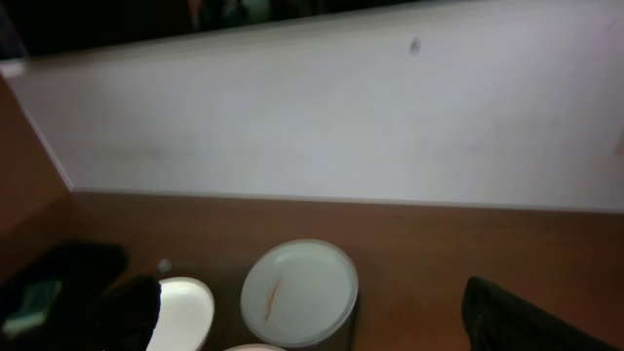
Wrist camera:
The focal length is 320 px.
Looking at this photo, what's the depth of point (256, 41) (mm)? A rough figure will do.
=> 613 mm
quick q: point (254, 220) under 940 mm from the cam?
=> yes
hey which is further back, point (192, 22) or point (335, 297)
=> point (192, 22)
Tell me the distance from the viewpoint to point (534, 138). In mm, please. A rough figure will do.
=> 570 mm
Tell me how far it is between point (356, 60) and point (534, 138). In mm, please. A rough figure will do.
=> 354 mm
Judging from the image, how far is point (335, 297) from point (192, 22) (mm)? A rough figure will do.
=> 602 mm
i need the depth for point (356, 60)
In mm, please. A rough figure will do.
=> 582 mm
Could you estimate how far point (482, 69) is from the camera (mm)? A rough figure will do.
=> 534 mm
